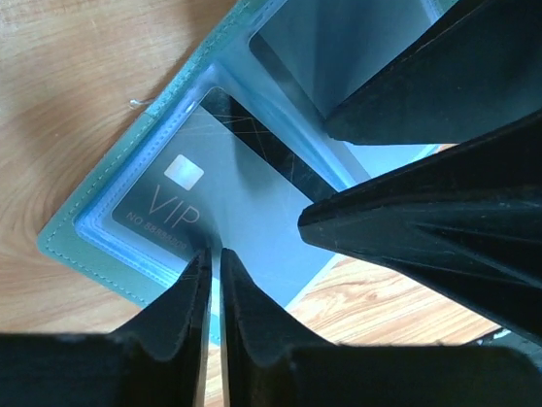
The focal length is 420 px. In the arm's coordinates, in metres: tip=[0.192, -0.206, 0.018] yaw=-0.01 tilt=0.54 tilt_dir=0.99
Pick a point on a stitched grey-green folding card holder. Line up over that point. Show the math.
Stitched grey-green folding card holder: pixel (318, 25)
Spot straight below the gripper: (203, 238)
Error right in the image ≈ 0.035 m
Error up in the image ≈ 0.075 m
Image right, in the arm's axes = (cos(yaw), sin(yaw)) = (cos(-0.01), sin(-0.01)) = (1.000, -0.010)
Image up, in the arm's axes = (-sin(yaw), cos(yaw)) = (0.010, 1.000)
Move = error right × image right + error up × image up = 0.035 × (1.000, -0.010) + 0.075 × (0.010, 1.000) = (0.036, 0.075) m
Goal = tip + move = (0.192, -0.206) + (0.036, 0.075) = (0.228, -0.131) m
Length of the move = √(0.036² + 0.075²) = 0.083 m
Lined up already (within 0.02 m)? 0.083 ≥ 0.02, so no
